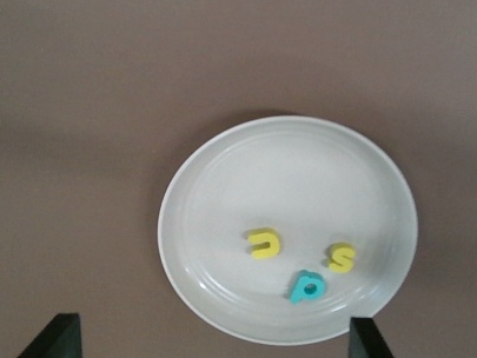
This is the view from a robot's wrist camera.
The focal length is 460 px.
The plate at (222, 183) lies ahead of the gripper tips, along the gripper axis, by 19.5 cm.
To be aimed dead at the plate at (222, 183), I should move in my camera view up.
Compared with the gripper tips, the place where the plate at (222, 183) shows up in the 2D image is higher.
